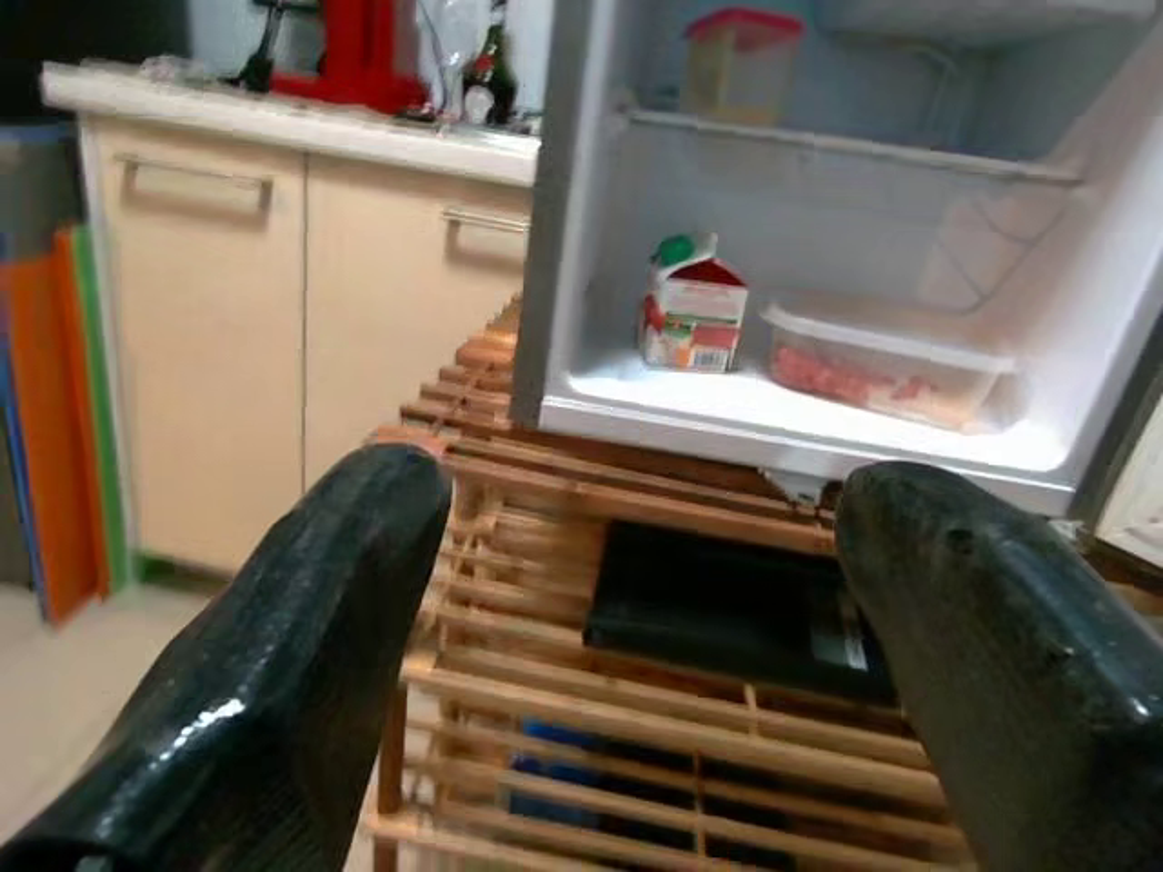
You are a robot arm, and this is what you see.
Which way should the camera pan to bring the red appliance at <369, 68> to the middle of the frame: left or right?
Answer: left
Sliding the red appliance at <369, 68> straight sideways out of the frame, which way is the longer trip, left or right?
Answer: right
